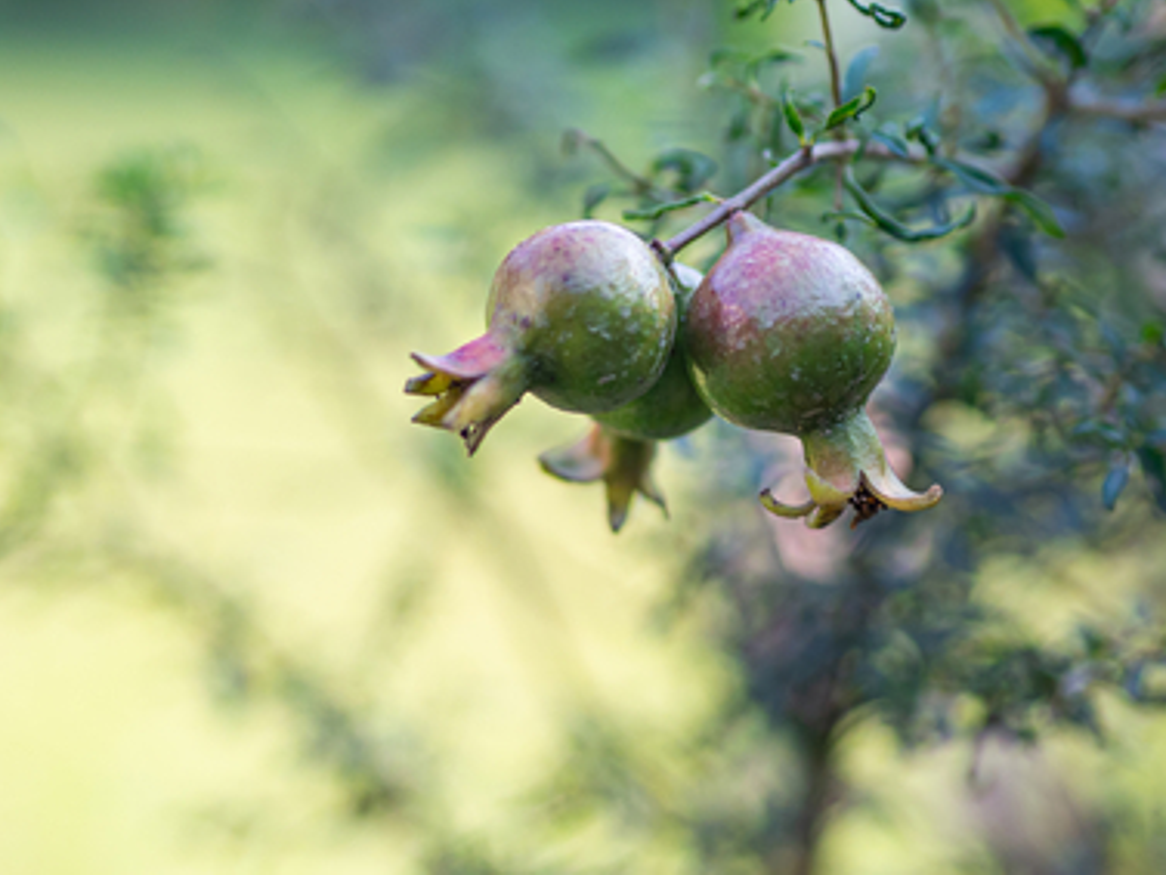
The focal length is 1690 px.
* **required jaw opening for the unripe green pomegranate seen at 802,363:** 3.8 cm
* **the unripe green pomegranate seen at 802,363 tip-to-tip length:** 6.3 cm
